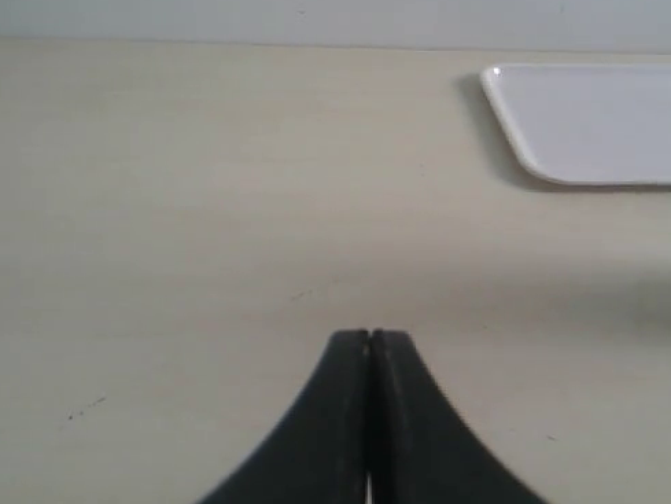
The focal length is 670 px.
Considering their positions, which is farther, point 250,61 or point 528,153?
point 250,61

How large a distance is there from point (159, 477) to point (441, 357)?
0.142 m

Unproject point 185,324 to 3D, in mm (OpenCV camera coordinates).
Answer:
(-78, 38, 364)

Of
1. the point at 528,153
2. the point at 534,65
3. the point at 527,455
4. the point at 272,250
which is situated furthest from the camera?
the point at 534,65

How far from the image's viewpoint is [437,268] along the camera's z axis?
400 mm

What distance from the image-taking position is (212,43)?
0.649m

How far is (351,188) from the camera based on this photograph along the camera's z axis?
463mm

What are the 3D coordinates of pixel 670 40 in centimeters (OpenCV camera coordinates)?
(33.5, -21.1, 65.1)

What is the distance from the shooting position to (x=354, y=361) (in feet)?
0.323

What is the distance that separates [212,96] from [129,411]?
1.031ft

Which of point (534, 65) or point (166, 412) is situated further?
point (534, 65)

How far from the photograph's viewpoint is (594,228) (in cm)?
43.2

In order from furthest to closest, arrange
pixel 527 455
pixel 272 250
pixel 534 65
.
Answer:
pixel 534 65
pixel 272 250
pixel 527 455

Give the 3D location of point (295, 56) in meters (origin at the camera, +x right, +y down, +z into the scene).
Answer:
(-0.038, -0.184, 0.628)

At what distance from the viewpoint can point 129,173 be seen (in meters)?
0.471

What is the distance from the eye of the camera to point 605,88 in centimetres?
58.8

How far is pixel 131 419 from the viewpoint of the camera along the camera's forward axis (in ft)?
1.049

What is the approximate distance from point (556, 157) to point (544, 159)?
0.011 metres

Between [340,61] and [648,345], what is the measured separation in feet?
1.273

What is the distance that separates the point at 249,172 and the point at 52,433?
0.722ft

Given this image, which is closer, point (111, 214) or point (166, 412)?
point (166, 412)

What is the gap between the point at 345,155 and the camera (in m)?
0.496

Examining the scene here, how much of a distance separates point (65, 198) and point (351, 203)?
18.5 centimetres
